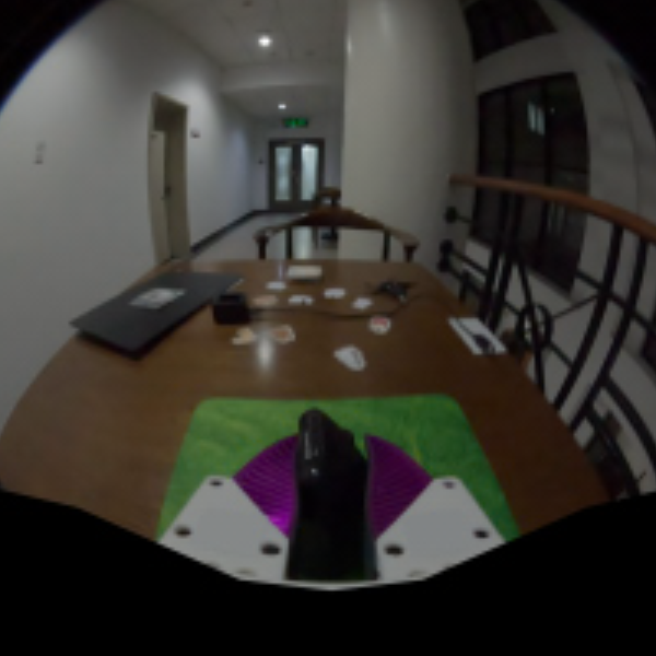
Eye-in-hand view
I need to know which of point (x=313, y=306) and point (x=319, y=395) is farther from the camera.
Point (x=313, y=306) is farther.
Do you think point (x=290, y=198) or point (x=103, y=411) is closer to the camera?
I'd say point (x=103, y=411).
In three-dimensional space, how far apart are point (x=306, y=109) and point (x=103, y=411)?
Close to 636.7cm.
